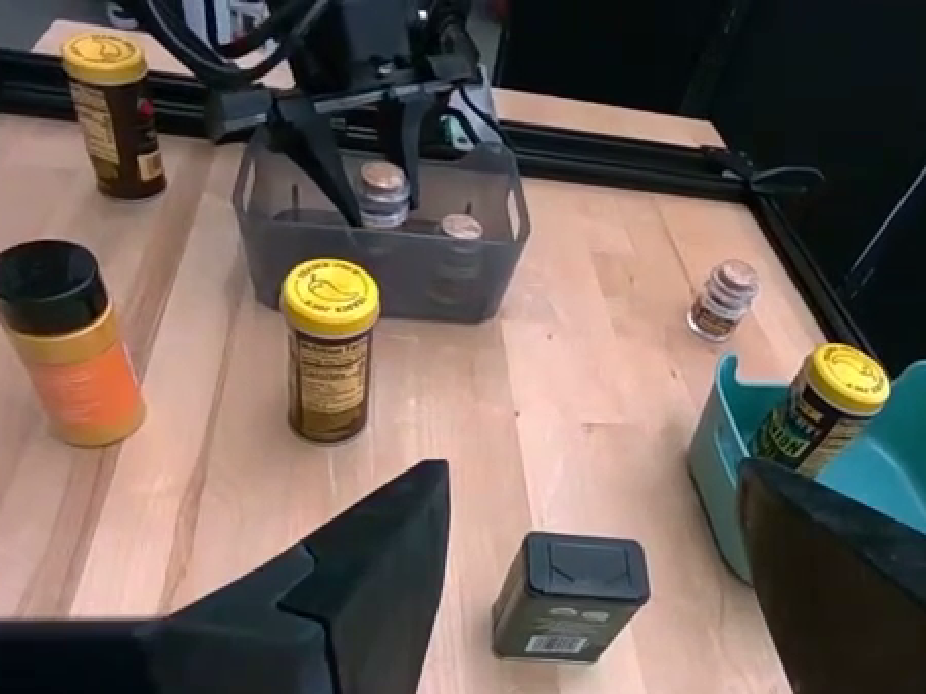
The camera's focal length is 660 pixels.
grip width for the yellow-topped jar at (x=331, y=288) (centimeters) = 4.1
the yellow-topped jar at (x=331, y=288) range from camera (centimeters) = 33.8
